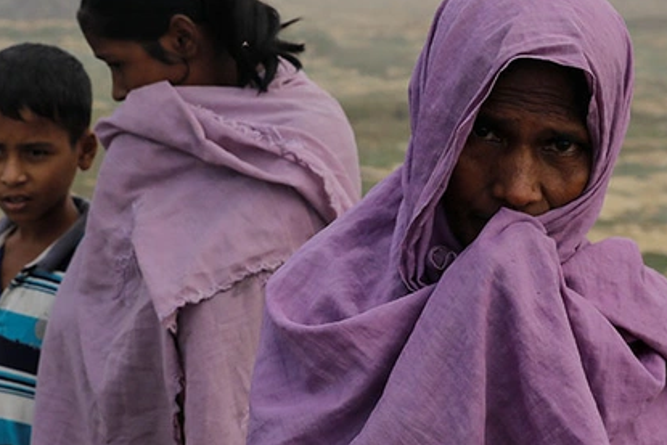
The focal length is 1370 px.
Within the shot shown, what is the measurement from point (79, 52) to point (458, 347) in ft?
55.0

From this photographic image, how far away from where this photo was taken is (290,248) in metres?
2.32

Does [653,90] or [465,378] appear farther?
[653,90]

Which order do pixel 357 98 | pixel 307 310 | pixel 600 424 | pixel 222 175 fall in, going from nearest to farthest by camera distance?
pixel 600 424, pixel 307 310, pixel 222 175, pixel 357 98

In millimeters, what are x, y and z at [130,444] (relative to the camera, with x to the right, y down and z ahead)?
(-342, 375, 2299)

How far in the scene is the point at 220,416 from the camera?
7.27ft

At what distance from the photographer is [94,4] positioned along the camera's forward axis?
243 centimetres

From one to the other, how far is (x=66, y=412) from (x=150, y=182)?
0.44 metres

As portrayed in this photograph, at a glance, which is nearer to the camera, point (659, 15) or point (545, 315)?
point (545, 315)

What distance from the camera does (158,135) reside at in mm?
2359

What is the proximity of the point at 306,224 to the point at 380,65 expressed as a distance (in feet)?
53.2

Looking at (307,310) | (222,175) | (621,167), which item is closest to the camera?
(307,310)

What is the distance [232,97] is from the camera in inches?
94.9

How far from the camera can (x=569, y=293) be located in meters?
1.48

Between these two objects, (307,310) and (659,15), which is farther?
(659,15)

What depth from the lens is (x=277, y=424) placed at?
1.63 m

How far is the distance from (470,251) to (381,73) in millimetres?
16525

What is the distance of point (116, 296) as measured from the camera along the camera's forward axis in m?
2.36

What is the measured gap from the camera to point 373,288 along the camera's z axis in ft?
5.43

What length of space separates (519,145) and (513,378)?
26 centimetres

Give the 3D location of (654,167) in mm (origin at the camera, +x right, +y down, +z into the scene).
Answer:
(2646, -451, 11625)

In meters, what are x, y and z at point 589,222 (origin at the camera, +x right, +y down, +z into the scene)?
(0.28, 0.00, 1.56)

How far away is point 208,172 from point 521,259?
102 centimetres
